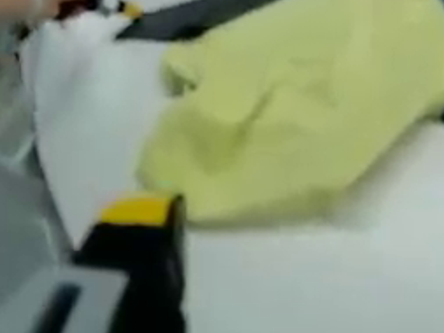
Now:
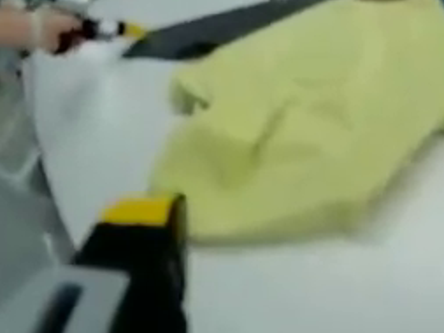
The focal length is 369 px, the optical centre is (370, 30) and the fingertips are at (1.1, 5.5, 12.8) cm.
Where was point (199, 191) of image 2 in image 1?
[186, 173]
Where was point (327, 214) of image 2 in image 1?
[310, 198]
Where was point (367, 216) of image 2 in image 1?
[350, 200]
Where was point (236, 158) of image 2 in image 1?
[223, 140]
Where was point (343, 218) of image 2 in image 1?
[325, 201]
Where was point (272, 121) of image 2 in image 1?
[260, 103]
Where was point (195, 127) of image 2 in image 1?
[184, 108]
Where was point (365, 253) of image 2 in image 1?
[353, 240]
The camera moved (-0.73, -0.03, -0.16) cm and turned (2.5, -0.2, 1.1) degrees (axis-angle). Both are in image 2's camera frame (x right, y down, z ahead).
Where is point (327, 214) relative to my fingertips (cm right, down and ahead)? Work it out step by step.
Same point in image 1: (310, 198)
Lens distortion: too large to triangulate
Depth by eye ≈ 19.2 cm
Right of the camera ≈ -2.5 cm
Down from the camera ≈ 10.6 cm
From the fingertips = (right, down, depth) - fingertips = (-2.5, 10.6, 19.2) - (1.1, 5.5, 12.8) = (-3.6, 5.1, 6.4) cm
Would closing now pinch that exact spot? no
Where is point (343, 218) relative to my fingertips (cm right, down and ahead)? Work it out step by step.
Same point in image 1: (325, 201)
Lens distortion: large, but it mostly cancels out here
Without the rotation = (325, 201) rotated by (-2.5, 0.2, -1.1) degrees = (329, 222)
Shift in x = 329 - 343 = -14 px
Pixels from centre = 329 - 370 = -41 px
Depth = (focal length * move right - pixels from centre * move ahead) / shift = (369 * (-0.73) - (-41) * (-0.16)) / (-14) = (-269.37 - 6.56) / (-14) = -275.93 / (-14) = 19.7 cm
Right of the camera ≈ -1.6 cm
Down from the camera ≈ 11.1 cm
From the fingertips = (right, down, depth) - fingertips = (-1.6, 11.1, 19.7) - (1.1, 5.5, 12.8) = (-2.7, 5.6, 6.9) cm
Would closing now pinch that exact spot? no
